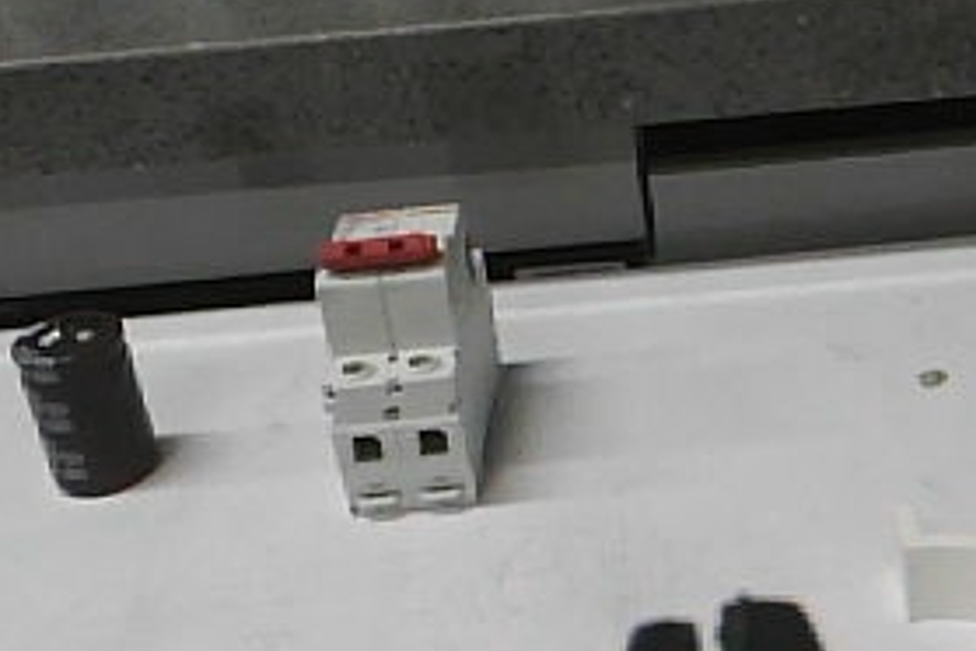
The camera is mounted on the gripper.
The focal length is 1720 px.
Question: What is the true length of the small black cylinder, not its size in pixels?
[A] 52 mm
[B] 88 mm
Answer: A

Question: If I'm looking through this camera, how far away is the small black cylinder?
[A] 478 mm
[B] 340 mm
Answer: A

